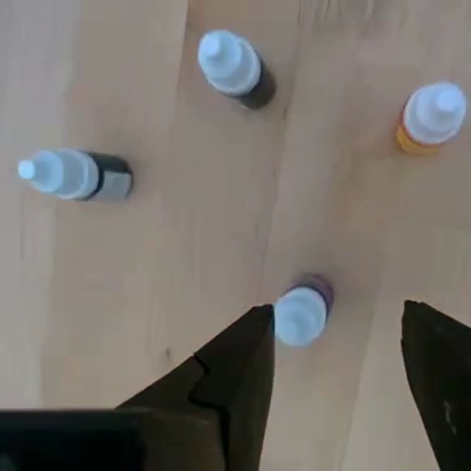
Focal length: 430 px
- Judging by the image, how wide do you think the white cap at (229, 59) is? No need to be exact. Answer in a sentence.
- The span of the white cap at (229, 59) from edge to edge is 0.02 m.
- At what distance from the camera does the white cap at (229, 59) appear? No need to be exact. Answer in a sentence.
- The white cap at (229, 59) sits 0.13 m from the camera.
